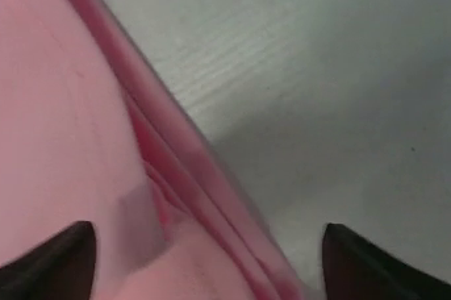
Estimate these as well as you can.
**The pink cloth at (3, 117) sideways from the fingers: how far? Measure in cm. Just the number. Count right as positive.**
-7.4

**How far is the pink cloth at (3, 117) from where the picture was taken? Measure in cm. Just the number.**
19.4

